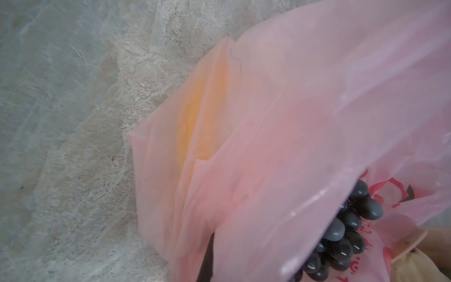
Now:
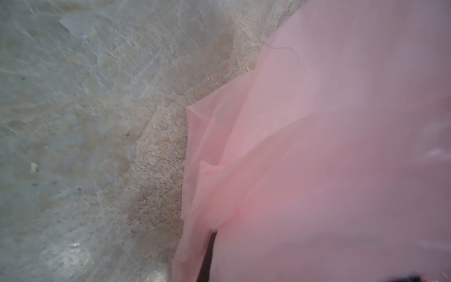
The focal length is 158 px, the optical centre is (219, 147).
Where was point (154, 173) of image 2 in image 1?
[60, 213]
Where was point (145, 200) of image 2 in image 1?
[56, 240]
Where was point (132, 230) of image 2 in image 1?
[50, 271]
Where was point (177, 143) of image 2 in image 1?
[79, 178]
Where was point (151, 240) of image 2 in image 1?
[73, 274]
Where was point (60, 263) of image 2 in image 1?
out of view
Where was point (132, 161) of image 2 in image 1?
[34, 210]
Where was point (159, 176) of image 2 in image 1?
[66, 214]
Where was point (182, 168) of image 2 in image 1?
[90, 199]
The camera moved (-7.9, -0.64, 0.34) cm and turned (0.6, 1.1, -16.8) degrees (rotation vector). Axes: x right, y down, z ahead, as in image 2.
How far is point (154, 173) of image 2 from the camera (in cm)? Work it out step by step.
Same point in image 1: (60, 213)
Lens distortion: small, but non-square pixels can throw off triangulation
Depth ≈ 10.5 cm
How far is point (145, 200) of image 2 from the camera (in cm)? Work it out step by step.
Same point in image 1: (56, 240)
Lens distortion: small, but non-square pixels can throw off triangulation
Depth ≈ 10.2 cm
